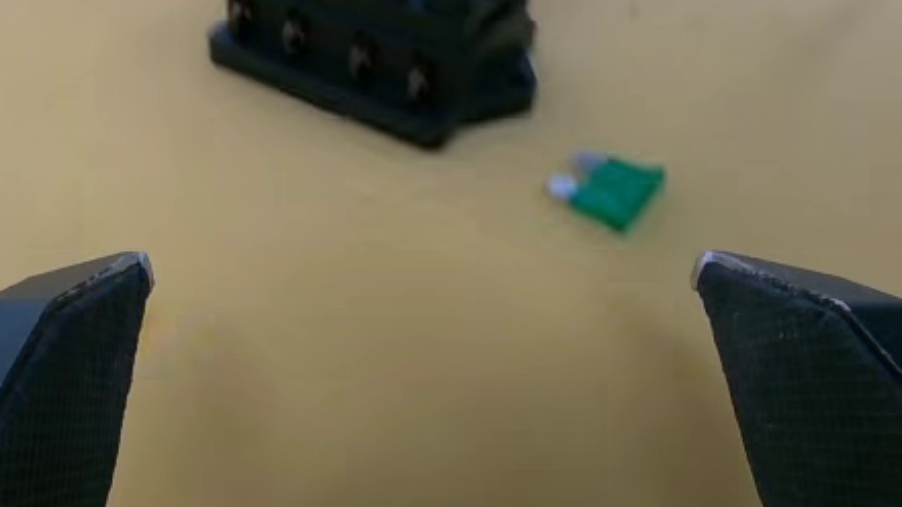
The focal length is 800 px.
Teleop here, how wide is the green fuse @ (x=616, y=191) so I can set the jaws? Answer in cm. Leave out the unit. 1.8
